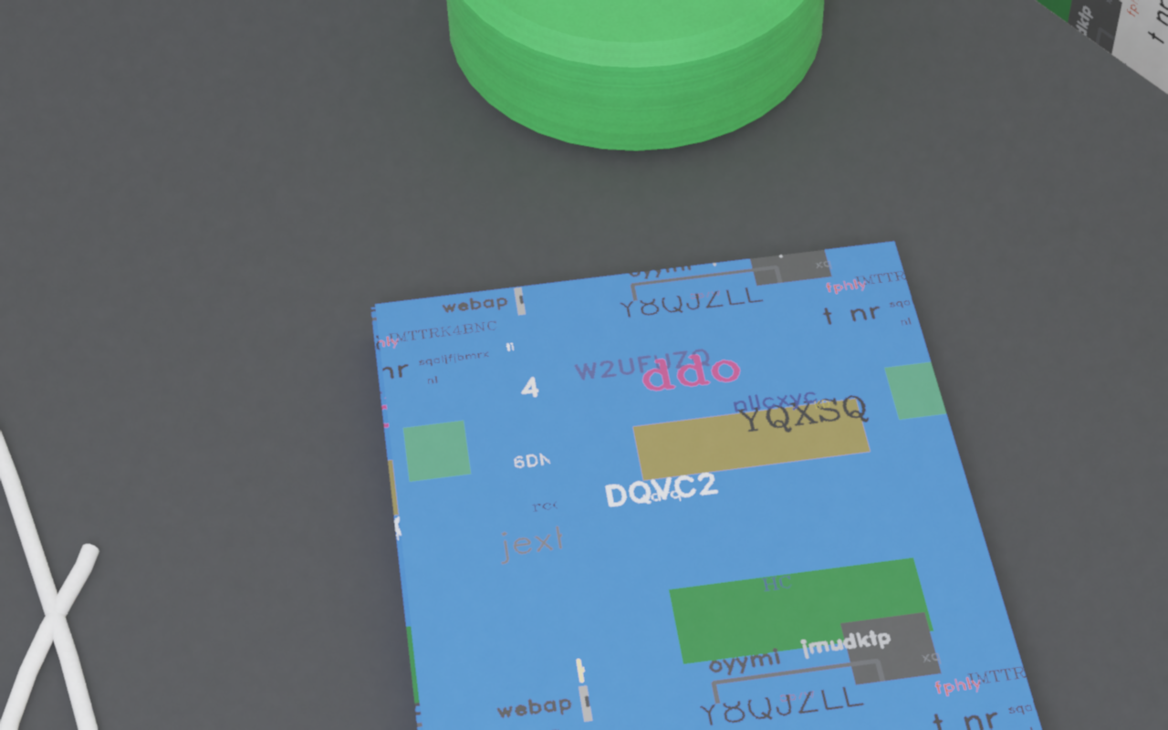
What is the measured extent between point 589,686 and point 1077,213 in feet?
0.58

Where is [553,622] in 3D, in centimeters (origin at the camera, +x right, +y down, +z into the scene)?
(-0.6, 5.1, 47.2)

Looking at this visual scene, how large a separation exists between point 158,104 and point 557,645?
0.632 feet

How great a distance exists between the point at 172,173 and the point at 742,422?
158 mm

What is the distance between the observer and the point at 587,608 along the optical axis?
47.4 cm

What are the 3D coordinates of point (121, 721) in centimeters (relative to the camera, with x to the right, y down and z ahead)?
(-9.2, 7.1, 47.2)

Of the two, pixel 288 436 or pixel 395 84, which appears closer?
pixel 288 436

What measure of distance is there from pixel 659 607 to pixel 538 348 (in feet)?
0.24

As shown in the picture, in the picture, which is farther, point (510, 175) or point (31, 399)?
point (510, 175)

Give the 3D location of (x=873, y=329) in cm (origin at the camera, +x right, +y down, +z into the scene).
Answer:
(6.3, -0.8, 51.8)

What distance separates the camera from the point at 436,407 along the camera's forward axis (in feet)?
1.66

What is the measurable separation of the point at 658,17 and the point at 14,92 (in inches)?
6.43

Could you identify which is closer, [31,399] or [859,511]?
[859,511]

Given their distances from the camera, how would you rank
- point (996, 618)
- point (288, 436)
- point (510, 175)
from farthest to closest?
point (510, 175), point (288, 436), point (996, 618)

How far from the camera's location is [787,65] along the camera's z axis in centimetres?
56.5

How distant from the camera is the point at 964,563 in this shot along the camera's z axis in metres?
0.48

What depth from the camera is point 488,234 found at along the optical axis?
0.55 meters

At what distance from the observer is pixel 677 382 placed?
510 millimetres

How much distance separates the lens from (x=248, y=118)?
579mm

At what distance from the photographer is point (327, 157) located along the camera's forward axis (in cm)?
57.0

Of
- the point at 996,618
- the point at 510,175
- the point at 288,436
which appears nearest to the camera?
the point at 996,618

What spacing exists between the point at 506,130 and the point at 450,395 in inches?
3.59

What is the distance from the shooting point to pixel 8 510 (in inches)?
19.92
